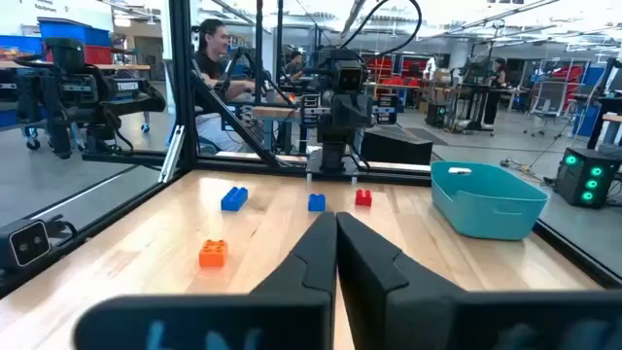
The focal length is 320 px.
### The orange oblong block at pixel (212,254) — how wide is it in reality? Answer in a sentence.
The breadth of the orange oblong block at pixel (212,254) is about 0.035 m.

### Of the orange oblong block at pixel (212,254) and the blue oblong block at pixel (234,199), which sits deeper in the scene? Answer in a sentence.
Depth comparison of the orange oblong block at pixel (212,254) and the blue oblong block at pixel (234,199): the farther is the blue oblong block.

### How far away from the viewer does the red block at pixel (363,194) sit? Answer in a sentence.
The red block at pixel (363,194) is at a depth of 0.637 m.

